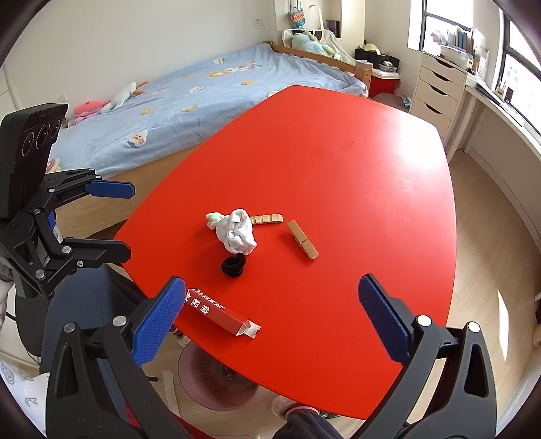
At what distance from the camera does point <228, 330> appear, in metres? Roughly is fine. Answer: 0.19 m
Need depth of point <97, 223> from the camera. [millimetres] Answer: 710 mm
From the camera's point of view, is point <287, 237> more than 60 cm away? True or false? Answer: false
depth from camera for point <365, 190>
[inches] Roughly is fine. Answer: 12 in
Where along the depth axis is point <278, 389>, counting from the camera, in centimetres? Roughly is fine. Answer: 16 cm
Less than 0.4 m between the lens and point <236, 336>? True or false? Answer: true
